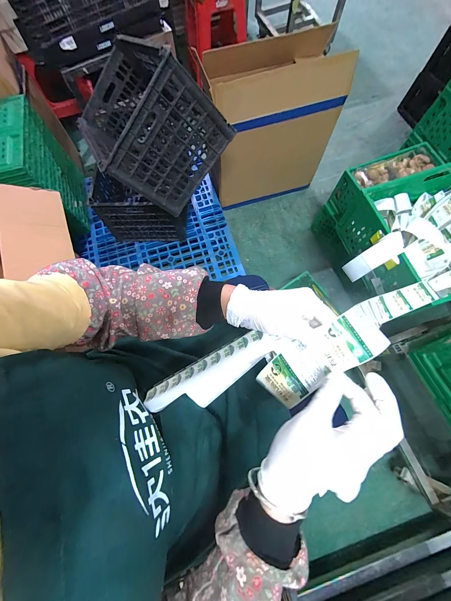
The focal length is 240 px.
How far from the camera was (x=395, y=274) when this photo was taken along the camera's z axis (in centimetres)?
74.8

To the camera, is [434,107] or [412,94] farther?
[412,94]

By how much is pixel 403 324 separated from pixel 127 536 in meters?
1.323

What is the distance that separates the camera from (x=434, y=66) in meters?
1.384

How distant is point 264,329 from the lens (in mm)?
299

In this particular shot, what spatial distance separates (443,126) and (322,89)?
0.528 m

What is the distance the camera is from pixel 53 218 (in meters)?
0.766

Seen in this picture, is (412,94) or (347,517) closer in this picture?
(347,517)

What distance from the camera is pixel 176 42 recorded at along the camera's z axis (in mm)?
1767

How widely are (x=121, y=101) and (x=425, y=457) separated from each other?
205.6cm

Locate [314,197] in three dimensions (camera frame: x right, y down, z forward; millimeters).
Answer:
(562, -653, 1532)

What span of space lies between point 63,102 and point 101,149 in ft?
1.023

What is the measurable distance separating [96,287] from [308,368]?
278 millimetres

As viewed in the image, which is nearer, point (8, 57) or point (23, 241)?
point (23, 241)

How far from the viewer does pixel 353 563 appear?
0.923 metres

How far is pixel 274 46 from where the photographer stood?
965 millimetres

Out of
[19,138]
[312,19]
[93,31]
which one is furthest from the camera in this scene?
[312,19]

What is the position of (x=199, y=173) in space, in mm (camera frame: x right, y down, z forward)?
(-95, -466, 878)

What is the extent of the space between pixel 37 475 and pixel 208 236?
47.42 inches

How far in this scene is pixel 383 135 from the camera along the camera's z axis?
1627mm

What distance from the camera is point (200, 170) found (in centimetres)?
87.3

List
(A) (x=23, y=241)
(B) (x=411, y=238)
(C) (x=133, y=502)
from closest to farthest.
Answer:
1. (C) (x=133, y=502)
2. (A) (x=23, y=241)
3. (B) (x=411, y=238)

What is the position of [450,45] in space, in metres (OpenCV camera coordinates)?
(1.204, -1.367, 1.300)
